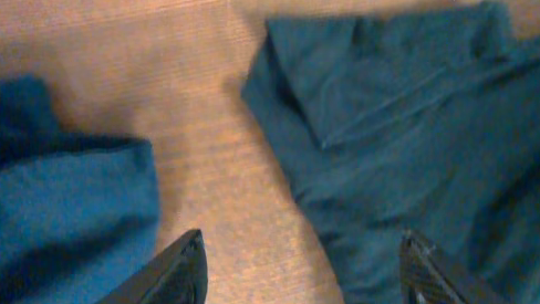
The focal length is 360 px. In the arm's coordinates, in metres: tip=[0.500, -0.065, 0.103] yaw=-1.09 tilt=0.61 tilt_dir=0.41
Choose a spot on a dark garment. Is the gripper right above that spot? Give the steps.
Dark garment: at (455, 132)
Where the gripper would land: (292, 207)
Offset right in the image ≈ 0.098 m
Offset up in the image ≈ 0.046 m
Image right, in the arm's axes = (cos(yaw), sin(yaw)) = (cos(-1.09), sin(-1.09)) = (0.462, -0.887)
Image up, in the arm's axes = (-sin(yaw), cos(yaw)) = (0.887, 0.462)
Move = offset right × image right + offset up × image up = 0.098 × (0.462, -0.887) + 0.046 × (0.887, 0.462) = (0.086, -0.066) m
Target = tip + move = (0.500, -0.065) + (0.086, -0.066) = (0.586, -0.131) m
Length of the move = √(0.086² + (-0.066)²) = 0.108 m
Lined up (within 0.02 m)? 0.108 ≥ 0.02, so no
